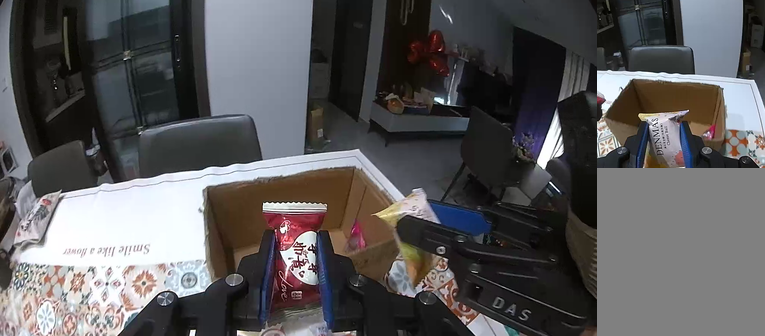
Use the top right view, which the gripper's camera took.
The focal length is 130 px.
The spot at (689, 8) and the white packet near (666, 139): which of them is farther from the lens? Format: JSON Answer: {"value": "spot at (689, 8)"}
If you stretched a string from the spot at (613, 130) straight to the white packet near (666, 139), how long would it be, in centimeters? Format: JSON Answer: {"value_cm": 19.5}
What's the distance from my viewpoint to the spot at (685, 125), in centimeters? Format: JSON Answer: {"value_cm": 10.6}
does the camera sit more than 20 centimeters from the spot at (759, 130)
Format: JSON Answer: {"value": true}
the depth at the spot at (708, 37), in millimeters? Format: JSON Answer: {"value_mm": 1261}
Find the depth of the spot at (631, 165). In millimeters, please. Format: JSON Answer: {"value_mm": 62}
